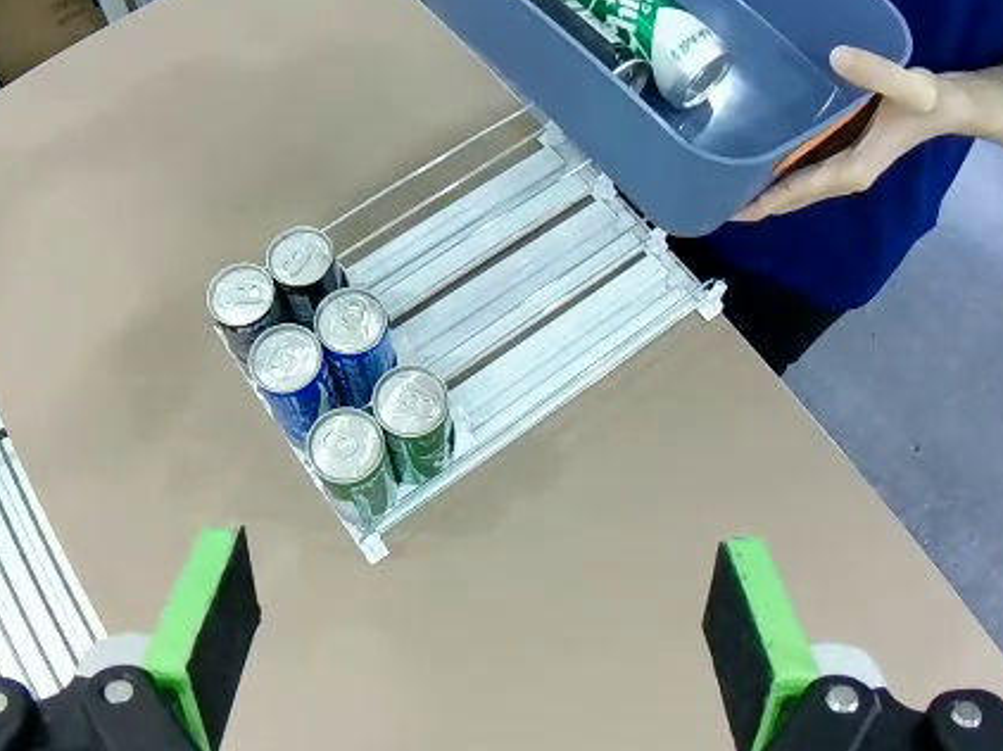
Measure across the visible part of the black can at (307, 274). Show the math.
Physical size: about 4.6 cm
Edge pixels: (279, 288), (335, 262)
Size in pixels = sqrt((335 - 279)^2 + (288 - 262)^2) = 62 px
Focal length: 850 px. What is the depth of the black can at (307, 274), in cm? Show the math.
Depth = focal length * physical size / size in pixels = 850 * 4.6 / 62 = 63.1 cm
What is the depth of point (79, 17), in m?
1.907
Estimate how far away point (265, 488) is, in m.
0.683
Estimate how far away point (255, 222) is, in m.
0.793
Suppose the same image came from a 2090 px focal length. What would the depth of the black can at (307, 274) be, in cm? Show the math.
Depth = focal length * physical size / size in pixels = 2090 * 4.6 / 62 = 155.1 cm
